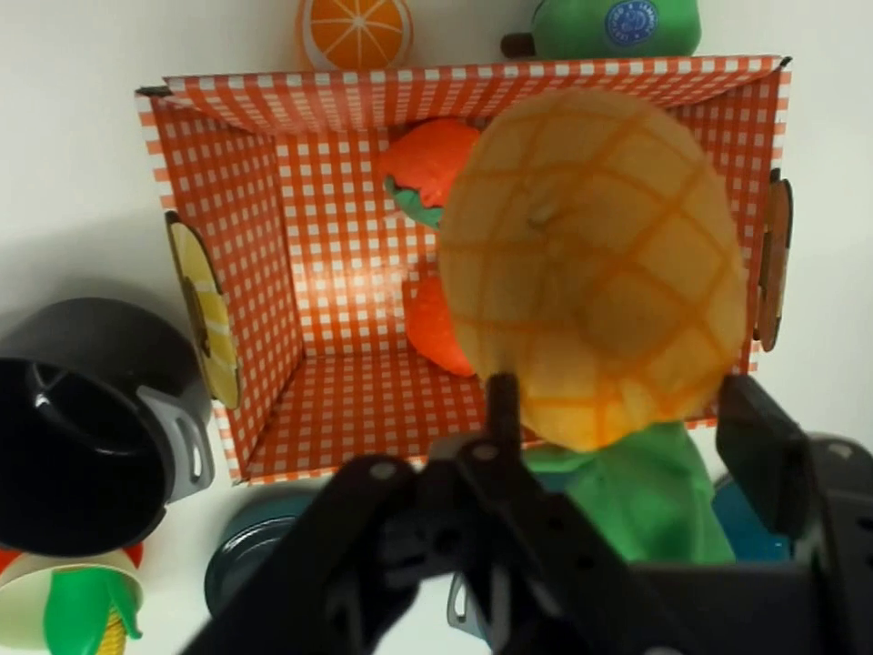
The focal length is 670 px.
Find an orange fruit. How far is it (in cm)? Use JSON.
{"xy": [356, 33], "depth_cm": 30.6}
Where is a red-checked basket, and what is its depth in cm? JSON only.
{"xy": [266, 142], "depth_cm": 34.2}
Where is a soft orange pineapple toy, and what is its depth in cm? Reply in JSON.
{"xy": [594, 274], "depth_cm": 15.5}
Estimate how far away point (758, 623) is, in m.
0.09
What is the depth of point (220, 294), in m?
0.25
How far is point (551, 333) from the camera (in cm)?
15.8
